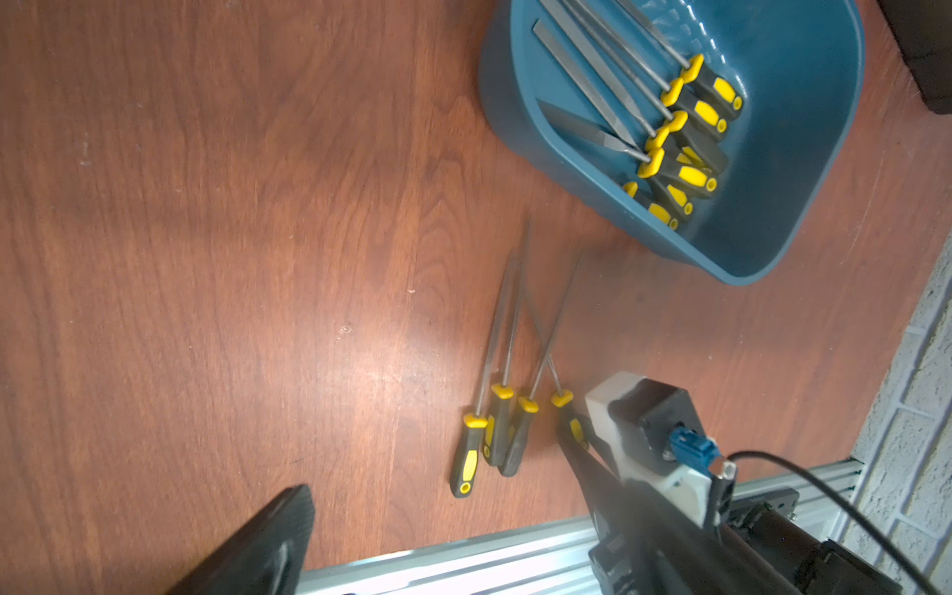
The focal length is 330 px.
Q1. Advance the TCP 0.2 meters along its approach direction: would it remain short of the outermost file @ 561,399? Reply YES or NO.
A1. NO

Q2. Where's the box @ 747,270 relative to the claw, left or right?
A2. right

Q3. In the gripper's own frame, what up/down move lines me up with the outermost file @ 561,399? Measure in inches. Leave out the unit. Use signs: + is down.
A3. +4.1

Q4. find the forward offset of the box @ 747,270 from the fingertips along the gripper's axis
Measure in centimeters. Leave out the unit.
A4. 15.8

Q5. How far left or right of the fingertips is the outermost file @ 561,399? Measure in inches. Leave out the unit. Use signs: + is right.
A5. +3.0

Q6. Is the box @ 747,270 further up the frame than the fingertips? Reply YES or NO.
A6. YES

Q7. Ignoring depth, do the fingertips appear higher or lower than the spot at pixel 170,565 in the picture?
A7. higher

